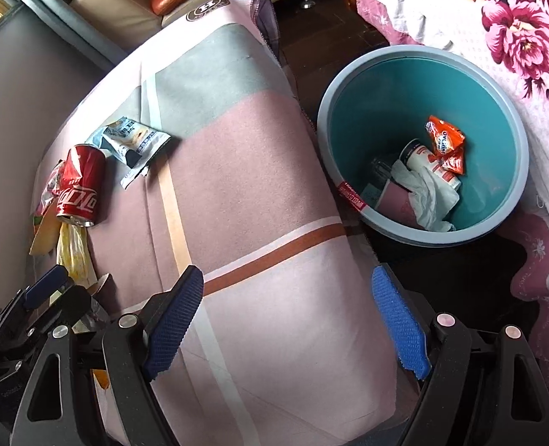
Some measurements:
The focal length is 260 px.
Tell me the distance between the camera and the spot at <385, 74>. 26.4 cm
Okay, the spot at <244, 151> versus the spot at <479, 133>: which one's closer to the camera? the spot at <244, 151>
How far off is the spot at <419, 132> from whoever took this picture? 36.1 cm
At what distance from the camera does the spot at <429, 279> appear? 42.7 cm
